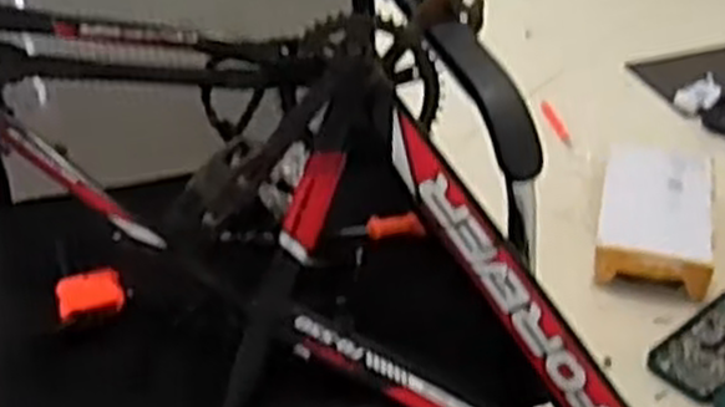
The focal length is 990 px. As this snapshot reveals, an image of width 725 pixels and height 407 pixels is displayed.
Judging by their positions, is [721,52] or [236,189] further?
[721,52]

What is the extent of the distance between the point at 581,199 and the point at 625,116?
15.68 inches

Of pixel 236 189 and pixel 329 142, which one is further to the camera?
pixel 329 142

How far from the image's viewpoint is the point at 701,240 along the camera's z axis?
162.9cm

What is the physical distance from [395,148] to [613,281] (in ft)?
2.854

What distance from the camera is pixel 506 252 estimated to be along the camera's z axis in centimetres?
86.5

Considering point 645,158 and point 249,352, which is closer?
point 249,352

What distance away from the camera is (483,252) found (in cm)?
86.7

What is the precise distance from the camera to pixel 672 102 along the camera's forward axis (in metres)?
2.121

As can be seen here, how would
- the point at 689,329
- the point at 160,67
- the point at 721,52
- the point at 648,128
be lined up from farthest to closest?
the point at 721,52 > the point at 648,128 > the point at 689,329 > the point at 160,67

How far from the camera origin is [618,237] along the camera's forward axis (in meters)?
1.667

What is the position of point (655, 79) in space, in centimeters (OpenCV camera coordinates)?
(69.5, -29.7, 229.5)

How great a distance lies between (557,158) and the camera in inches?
72.20

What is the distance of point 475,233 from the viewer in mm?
869

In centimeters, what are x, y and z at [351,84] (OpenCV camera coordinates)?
(-0.8, -10.3, 86.4)

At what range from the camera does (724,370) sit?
1.492m

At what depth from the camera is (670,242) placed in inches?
64.90

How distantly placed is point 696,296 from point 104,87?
1056mm

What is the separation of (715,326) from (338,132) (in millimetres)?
933

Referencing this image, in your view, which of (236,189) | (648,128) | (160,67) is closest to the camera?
(236,189)

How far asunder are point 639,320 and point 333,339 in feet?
2.920

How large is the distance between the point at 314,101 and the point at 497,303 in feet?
0.770

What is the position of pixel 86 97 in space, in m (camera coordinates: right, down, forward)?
(-0.268, -0.103, 1.006)
